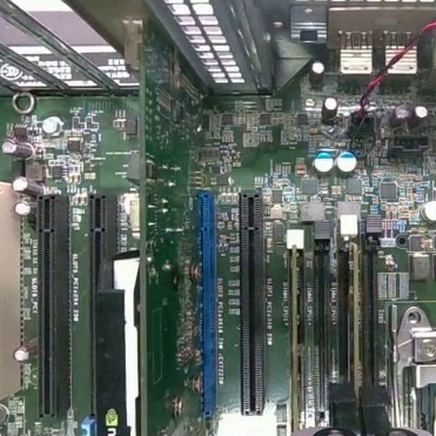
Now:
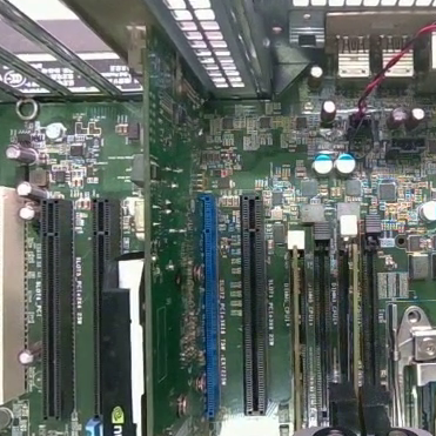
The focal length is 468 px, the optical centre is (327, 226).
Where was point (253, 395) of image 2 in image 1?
[250, 395]
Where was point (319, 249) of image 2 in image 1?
[319, 249]
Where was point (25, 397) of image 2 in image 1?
[20, 394]
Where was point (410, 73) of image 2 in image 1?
[414, 70]
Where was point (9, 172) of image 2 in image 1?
[6, 166]
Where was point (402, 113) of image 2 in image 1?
[405, 111]
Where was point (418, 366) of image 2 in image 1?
[418, 367]
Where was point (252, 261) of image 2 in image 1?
[250, 260]
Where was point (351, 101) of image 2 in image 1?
[353, 98]
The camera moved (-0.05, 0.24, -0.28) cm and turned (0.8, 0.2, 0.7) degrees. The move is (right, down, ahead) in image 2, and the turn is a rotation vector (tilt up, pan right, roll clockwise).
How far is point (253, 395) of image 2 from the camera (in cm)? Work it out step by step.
Match in image 1: (250, 395)
Lens distortion: small
Corrected for the turn = (250, 395) rotated by (-0.8, -0.2, -0.7) degrees = (250, 403)
Shift in y = 403 - 395 = 8 px, too small to triangulate
Depth ≈ 19.2 cm
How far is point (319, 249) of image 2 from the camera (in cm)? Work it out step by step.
Match in image 1: (319, 249)
Lens distortion: small
Corrected for the turn = (319, 249) rotated by (-0.8, -0.2, -0.7) degrees = (318, 256)
Shift in y = 256 - 249 = 7 px, too small to triangulate
Depth ≈ 19.4 cm
